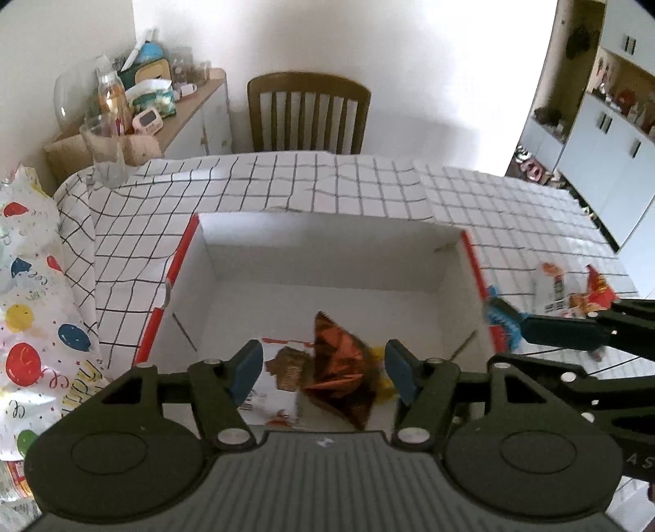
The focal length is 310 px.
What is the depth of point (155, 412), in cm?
6.0
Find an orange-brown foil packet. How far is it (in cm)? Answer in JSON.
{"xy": [342, 388], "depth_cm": 22.9}
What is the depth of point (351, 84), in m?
0.893
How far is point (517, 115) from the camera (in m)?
1.028
